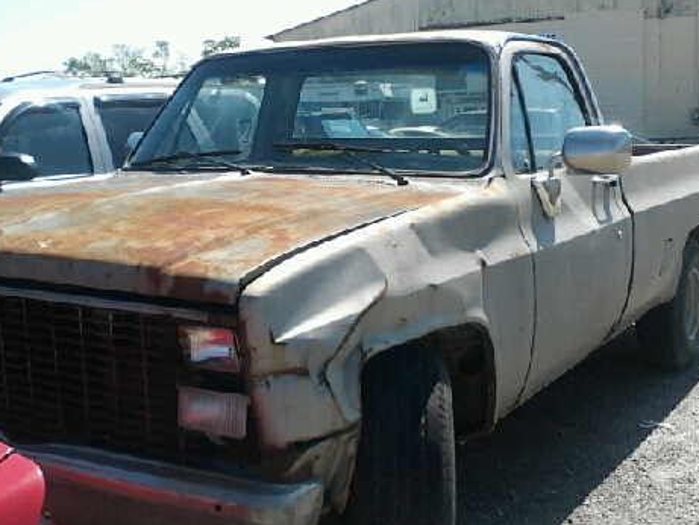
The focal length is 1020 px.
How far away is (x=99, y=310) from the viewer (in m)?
2.75

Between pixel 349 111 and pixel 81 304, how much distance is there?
187 centimetres

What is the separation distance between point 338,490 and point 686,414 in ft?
9.80

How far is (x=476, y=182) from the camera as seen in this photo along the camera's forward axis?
375 centimetres

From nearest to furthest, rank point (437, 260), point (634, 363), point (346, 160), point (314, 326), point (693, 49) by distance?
point (314, 326), point (437, 260), point (346, 160), point (634, 363), point (693, 49)

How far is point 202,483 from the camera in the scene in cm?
261

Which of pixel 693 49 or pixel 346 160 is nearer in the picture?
pixel 346 160

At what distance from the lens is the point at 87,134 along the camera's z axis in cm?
631

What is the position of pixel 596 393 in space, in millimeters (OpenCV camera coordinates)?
(1334, 709, 5585)

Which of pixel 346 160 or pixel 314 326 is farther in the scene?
pixel 346 160

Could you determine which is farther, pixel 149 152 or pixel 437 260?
pixel 149 152

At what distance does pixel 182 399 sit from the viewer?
264 cm

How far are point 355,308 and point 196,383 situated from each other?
18.3 inches

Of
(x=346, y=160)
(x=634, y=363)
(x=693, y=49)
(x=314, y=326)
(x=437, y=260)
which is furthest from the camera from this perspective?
(x=693, y=49)

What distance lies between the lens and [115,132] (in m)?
6.50

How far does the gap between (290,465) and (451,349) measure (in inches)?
38.6

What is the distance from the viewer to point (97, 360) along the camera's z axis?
110 inches

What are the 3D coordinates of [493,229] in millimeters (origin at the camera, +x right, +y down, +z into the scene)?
(498, -113, 3555)

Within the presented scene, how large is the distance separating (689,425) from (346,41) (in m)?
2.49

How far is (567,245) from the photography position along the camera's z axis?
159 inches

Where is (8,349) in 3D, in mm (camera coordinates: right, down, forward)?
(-998, 256, 2934)

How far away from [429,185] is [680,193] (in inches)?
91.5

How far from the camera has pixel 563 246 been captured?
4.00m
